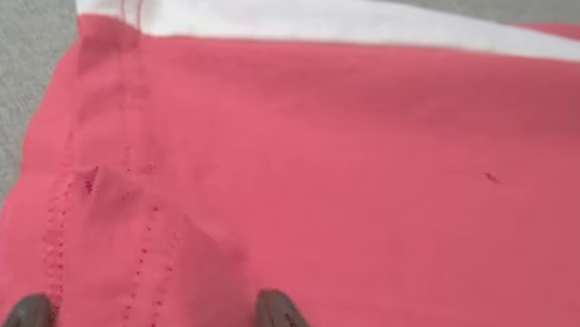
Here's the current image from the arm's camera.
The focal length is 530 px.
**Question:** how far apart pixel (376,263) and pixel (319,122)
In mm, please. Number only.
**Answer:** 39

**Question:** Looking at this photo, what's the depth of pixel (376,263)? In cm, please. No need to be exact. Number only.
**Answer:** 11

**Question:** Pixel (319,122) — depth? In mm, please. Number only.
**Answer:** 135

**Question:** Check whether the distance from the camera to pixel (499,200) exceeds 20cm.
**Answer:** No

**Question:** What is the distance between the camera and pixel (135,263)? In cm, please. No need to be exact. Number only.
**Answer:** 9

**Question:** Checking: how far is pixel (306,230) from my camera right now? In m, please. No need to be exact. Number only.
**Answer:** 0.12

